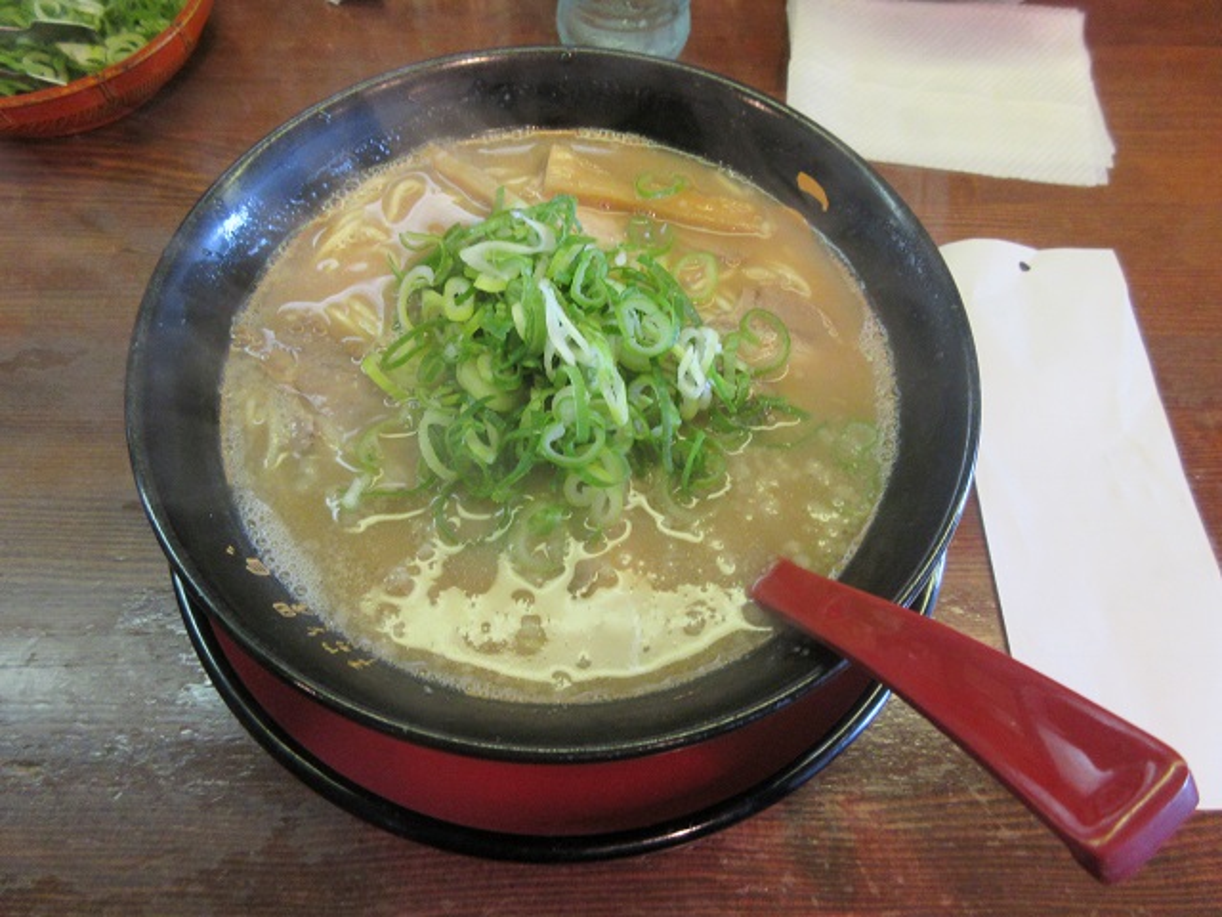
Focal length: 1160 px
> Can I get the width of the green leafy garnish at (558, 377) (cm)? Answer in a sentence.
A gripper closing on the green leafy garnish at (558, 377) needs an opening of about 10.9 cm.
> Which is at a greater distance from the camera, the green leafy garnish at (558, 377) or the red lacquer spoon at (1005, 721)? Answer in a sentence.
Of the green leafy garnish at (558, 377) and the red lacquer spoon at (1005, 721), the camera is farther from the green leafy garnish.
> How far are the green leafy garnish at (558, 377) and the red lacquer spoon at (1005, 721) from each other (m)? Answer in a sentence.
The segment joining the green leafy garnish at (558, 377) and the red lacquer spoon at (1005, 721) has a length of 0.135 m.
